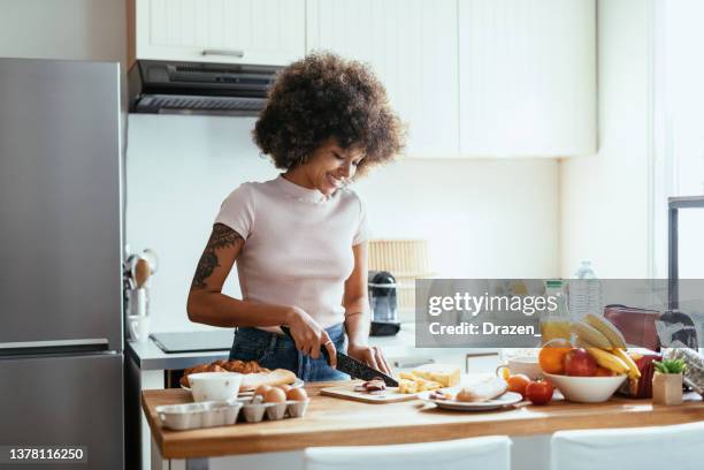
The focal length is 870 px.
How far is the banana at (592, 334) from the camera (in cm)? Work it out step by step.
Edges: (572, 324), (611, 348)
Physical size ≈ 9.0 cm
Size in the image = √((611 − 572)² + (348 − 324)²) = 46 px
Distance from the camera = focal length × physical size ÷ size in the image = 870 × 9.0 ÷ 46 = 170.2 cm
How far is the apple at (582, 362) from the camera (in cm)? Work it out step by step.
Edges: (563, 367), (598, 367)
Physical size ≈ 6.6 cm
Size in the image = 598 − 563 = 35 px
Distance from the camera = focal length × physical size ÷ size in the image = 870 × 6.6 ÷ 35 = 164.1 cm
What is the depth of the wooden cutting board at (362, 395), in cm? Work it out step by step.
Edges: (319, 392), (418, 399)
Physical size ≈ 19.3 cm
Size in the image = √((418 − 319)² + (399 − 392)²) = 99 px
Distance from the camera = focal length × physical size ÷ size in the image = 870 × 19.3 ÷ 99 = 169.6 cm
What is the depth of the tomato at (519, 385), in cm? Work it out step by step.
Edges: (506, 378), (527, 386)
Physical size ≈ 4.4 cm
Size in the image = √((527 − 506)² + (386 − 378)²) = 22 px
Distance from the camera = focal length × physical size ÷ size in the image = 870 × 4.4 ÷ 22 = 174.0 cm
